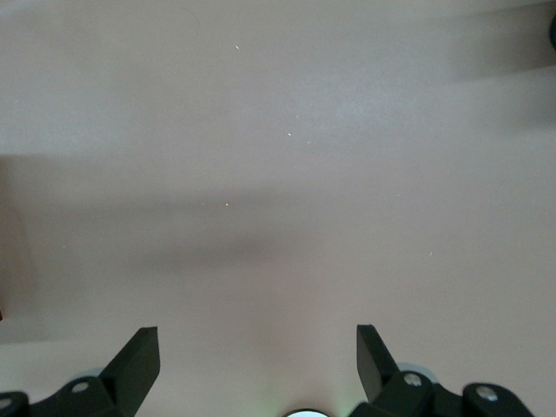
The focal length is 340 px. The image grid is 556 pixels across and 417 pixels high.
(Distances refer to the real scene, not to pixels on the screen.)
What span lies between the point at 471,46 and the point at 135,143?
60.9cm

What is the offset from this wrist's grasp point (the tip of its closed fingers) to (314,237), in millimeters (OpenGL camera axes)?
(75, 7, -472)

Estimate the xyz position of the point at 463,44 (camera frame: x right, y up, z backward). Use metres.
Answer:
(0.305, 0.275, -0.554)

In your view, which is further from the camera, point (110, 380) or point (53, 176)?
point (53, 176)

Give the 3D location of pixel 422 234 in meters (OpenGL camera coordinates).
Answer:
(0.264, -0.047, -0.622)

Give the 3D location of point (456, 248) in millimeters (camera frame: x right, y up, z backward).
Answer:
(329, -71, -623)

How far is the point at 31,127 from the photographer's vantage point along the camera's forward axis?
627mm

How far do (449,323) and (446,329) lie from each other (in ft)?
0.045

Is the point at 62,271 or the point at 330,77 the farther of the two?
the point at 62,271

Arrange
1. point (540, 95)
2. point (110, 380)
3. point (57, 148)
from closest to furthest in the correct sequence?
1. point (110, 380)
2. point (540, 95)
3. point (57, 148)

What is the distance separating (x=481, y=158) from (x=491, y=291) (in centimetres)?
25.5

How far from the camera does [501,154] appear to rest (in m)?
0.585

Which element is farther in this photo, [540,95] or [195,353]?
[195,353]

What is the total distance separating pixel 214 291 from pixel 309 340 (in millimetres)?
217

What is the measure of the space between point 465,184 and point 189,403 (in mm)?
718

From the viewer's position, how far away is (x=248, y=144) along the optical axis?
0.609 metres

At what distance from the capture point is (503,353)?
658mm

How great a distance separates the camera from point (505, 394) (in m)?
0.093

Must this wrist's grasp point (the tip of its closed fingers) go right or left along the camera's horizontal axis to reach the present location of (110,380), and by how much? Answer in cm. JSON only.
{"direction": "left", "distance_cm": 4.7}

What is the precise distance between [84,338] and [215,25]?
2.228 ft

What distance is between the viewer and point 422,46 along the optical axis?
55.9 centimetres

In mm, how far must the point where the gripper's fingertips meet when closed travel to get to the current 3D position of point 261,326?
545

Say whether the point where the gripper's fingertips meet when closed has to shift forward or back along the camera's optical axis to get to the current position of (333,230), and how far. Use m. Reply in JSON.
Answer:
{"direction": "forward", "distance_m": 0.467}

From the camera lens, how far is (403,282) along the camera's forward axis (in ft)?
2.108

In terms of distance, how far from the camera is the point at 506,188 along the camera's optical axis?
1.955 feet

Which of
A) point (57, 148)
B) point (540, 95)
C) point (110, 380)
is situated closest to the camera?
point (110, 380)

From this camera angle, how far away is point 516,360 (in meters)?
0.659
